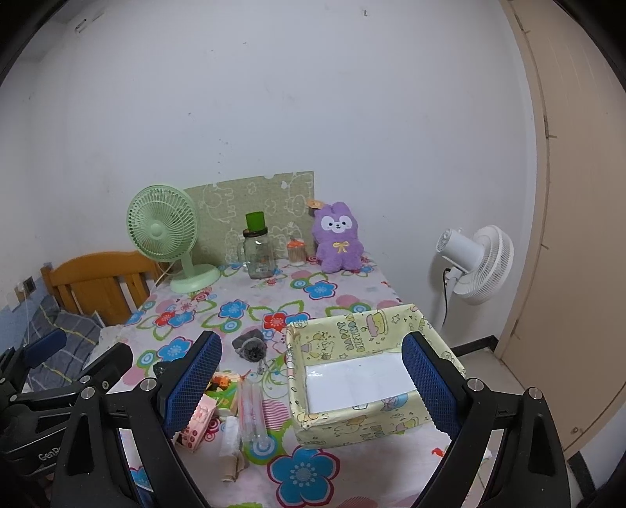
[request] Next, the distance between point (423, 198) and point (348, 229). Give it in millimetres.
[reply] about 325 millimetres
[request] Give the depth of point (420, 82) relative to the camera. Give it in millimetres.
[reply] about 585 millimetres
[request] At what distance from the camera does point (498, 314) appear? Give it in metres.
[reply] about 1.035 metres
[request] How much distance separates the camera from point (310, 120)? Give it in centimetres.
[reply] about 64.4 centimetres
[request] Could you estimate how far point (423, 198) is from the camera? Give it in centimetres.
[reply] about 76.4 centimetres
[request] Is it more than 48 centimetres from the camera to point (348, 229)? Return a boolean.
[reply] true
